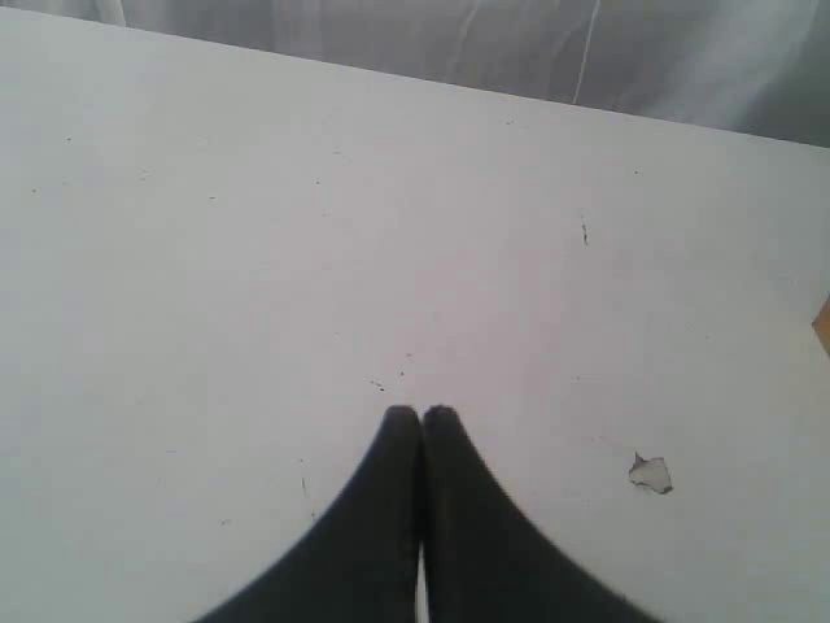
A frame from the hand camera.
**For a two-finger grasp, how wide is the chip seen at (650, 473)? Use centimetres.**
1.8 cm

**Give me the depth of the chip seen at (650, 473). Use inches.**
12.0 in

